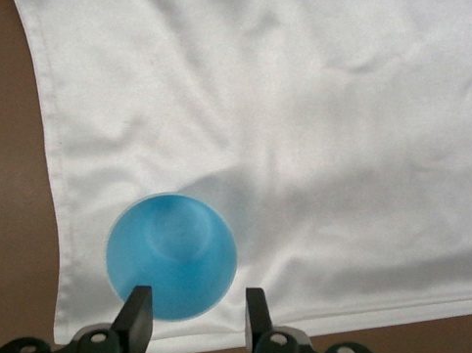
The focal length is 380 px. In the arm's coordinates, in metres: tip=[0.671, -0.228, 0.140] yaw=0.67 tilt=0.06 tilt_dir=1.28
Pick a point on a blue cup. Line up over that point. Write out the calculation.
Blue cup: at (171, 255)
Spot straight below the gripper: (199, 269)
Offset right in the image ≈ -0.017 m
Offset up in the image ≈ 0.009 m
Image right, in the arm's axes = (cos(yaw), sin(yaw)) = (cos(0.67), sin(0.67)) = (0.784, 0.621)
Image up, in the arm's axes = (-sin(yaw), cos(yaw)) = (-0.621, 0.784)
Move = offset right × image right + offset up × image up = -0.017 × (0.784, 0.621) + 0.009 × (-0.621, 0.784) = (-0.019, -0.004) m
New position = tip + move = (0.671, -0.228) + (-0.019, -0.004) = (0.652, -0.232) m
Distance to move = √((-0.019)² + (-0.004)²) = 0.019 m
Lined up already (within 0.02 m)? 0.019 < 0.02, so yes
